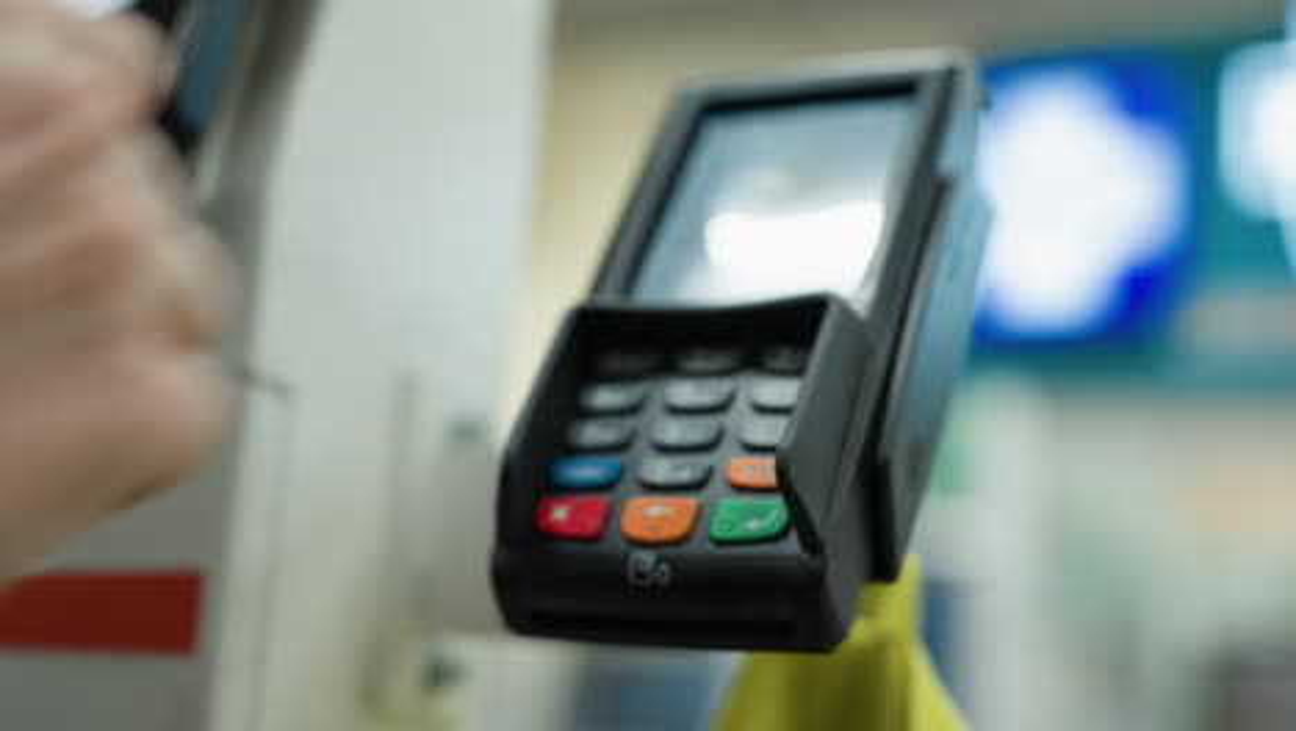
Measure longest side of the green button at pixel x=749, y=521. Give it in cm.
1.6 centimetres
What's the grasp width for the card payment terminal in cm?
8.9 centimetres
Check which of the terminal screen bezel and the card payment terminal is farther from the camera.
The terminal screen bezel
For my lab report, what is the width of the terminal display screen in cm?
5.7 centimetres
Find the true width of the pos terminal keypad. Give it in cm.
6.7 centimetres
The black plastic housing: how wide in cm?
8.7 centimetres
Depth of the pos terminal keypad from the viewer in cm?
51.7 centimetres
